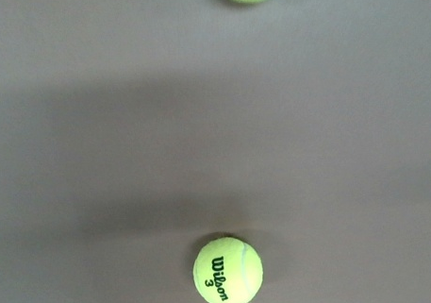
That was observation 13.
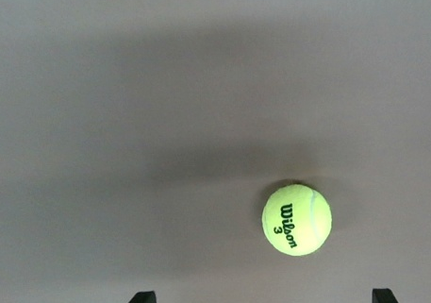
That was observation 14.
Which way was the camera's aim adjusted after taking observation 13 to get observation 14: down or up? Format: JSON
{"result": "down"}
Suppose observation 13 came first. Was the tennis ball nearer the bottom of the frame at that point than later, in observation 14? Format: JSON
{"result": "yes"}
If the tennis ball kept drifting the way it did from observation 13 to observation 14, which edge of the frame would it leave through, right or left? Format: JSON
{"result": "right"}
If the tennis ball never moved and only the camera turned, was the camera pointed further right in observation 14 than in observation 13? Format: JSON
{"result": "no"}
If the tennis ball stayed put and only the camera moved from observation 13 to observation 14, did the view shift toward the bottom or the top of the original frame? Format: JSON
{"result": "the bottom"}
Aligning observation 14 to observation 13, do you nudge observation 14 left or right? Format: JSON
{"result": "left"}
